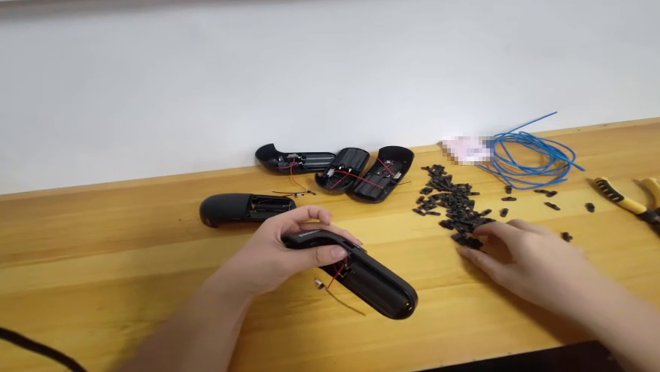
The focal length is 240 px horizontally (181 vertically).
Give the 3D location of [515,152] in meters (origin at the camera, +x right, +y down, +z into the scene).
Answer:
(0.344, -0.082, 0.421)

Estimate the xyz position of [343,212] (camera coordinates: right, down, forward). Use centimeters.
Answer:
(2.1, 5.4, 37.0)

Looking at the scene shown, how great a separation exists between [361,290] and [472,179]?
304 millimetres

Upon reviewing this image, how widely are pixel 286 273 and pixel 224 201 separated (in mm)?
194

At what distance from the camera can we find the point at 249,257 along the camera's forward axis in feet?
0.718

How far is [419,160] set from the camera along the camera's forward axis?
17.09 inches

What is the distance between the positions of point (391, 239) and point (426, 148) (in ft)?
0.840

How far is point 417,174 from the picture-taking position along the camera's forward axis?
0.404 m

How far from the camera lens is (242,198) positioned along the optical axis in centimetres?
34.9

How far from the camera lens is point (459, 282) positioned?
0.268 m

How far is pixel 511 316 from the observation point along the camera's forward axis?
0.235 metres

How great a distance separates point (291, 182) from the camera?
0.420 metres

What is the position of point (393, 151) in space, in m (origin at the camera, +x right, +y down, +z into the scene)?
(0.104, -0.074, 0.386)

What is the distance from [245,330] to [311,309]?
0.256 feet

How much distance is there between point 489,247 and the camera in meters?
0.300

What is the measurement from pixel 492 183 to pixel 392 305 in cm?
31.1

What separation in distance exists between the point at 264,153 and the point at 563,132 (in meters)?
0.588

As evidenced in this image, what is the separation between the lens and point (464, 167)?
1.325 feet
